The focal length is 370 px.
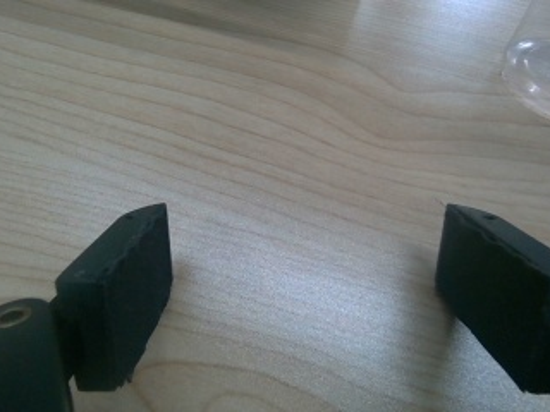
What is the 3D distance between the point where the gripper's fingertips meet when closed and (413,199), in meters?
0.037

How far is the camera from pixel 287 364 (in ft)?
0.308

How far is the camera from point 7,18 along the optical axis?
0.530 feet

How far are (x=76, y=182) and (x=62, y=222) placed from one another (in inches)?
0.57

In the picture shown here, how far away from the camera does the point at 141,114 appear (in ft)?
0.441

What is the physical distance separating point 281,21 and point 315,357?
0.135 meters

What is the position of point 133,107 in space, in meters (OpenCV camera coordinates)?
(-0.052, -0.036, 0.136)

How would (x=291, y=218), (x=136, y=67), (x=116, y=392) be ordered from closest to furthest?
1. (x=116, y=392)
2. (x=291, y=218)
3. (x=136, y=67)

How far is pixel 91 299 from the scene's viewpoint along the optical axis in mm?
60

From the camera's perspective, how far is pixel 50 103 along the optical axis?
13.7cm

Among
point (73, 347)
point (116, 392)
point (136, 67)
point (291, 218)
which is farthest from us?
point (136, 67)

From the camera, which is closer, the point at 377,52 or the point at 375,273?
the point at 375,273

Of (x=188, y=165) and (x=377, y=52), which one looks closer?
(x=188, y=165)

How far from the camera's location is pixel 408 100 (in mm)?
138

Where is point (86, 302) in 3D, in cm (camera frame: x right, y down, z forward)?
(-3.1, 1.6, 6.0)

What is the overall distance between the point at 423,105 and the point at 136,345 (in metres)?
0.122

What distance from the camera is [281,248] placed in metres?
0.109

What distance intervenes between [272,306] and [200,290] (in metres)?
0.020

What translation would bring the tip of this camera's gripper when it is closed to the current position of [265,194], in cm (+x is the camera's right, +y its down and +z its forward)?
(-1.1, -1.0, 0.6)

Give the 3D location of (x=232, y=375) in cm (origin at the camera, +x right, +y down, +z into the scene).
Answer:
(-1.0, 4.2, 9.3)

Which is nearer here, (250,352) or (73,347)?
(73,347)

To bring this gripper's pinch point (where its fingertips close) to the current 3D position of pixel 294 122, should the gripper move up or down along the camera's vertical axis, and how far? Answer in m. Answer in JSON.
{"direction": "up", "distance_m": 0.036}

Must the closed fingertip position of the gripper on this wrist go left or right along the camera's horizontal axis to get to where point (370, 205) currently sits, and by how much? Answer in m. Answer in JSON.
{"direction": "right", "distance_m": 0.021}

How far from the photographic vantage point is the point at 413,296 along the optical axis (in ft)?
0.336

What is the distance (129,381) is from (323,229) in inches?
2.59

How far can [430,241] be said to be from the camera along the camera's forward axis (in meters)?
0.110

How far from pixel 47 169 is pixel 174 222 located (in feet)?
0.161
